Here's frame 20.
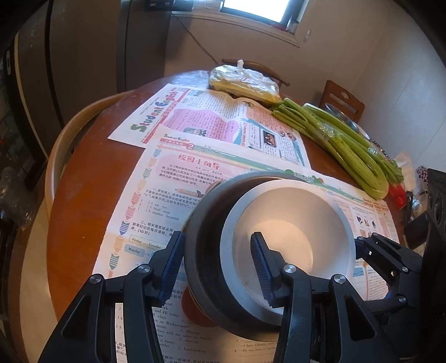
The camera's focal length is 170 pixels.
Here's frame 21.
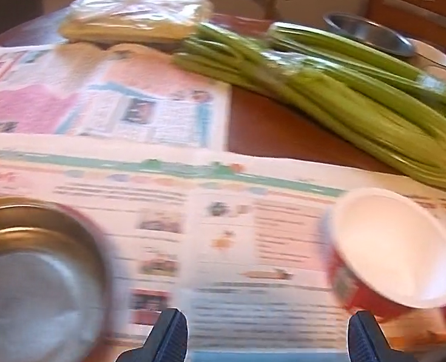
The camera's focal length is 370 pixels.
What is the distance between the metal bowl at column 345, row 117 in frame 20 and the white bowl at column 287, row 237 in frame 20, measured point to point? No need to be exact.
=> around 26 inches
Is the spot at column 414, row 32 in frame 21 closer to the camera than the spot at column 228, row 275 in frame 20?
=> no
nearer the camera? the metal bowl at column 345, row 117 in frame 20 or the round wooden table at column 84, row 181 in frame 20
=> the round wooden table
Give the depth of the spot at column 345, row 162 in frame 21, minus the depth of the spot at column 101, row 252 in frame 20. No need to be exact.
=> 9 inches
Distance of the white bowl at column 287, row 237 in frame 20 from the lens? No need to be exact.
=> around 5 inches
